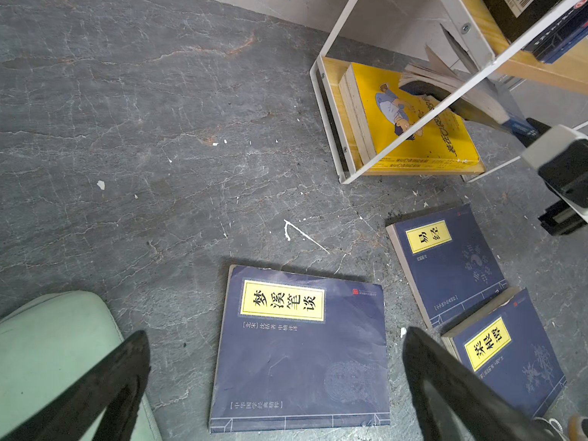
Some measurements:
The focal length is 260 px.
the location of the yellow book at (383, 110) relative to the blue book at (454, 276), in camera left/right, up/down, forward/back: 10.9 cm left, 22.3 cm up and 1.1 cm back
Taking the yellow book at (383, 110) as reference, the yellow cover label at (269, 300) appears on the left side in the photo.
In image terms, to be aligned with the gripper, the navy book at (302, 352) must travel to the left.
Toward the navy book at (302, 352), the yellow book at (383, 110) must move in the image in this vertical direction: down.
